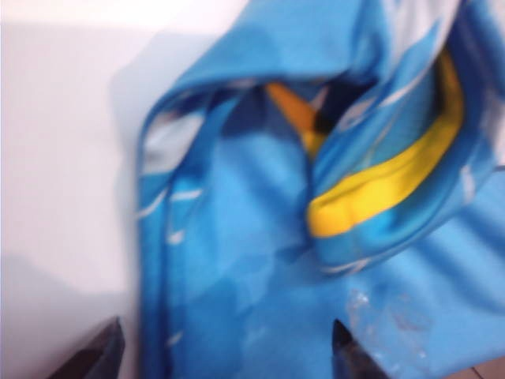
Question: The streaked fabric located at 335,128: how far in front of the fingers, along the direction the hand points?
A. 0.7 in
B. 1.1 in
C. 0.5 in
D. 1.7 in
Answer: D

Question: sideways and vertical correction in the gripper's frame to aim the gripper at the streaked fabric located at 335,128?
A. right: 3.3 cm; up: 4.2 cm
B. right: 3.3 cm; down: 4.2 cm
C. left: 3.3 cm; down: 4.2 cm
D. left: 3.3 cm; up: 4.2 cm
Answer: A

